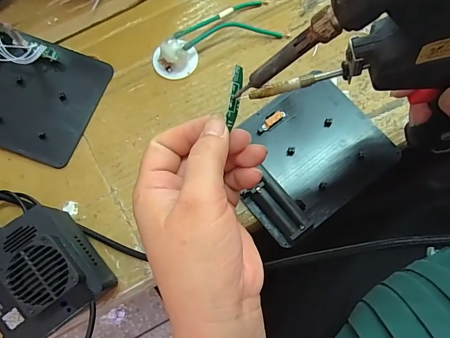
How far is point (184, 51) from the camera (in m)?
0.31
